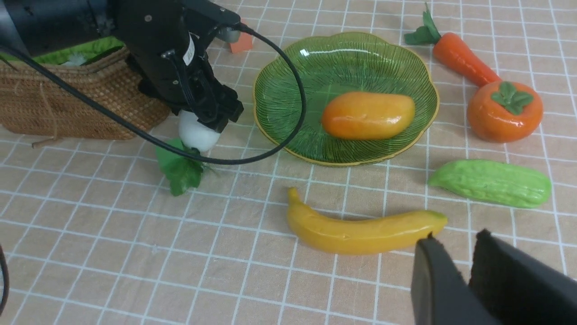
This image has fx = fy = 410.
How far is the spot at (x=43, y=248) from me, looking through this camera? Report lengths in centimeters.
50.3 centimeters
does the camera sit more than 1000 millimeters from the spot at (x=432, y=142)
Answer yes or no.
no
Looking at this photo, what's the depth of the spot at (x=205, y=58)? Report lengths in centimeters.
43.1 centimeters
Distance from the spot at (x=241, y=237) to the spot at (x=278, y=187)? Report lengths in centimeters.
8.2 centimeters
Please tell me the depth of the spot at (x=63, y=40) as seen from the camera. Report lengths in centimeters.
32.2 centimeters
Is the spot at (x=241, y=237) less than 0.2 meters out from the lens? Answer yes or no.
no
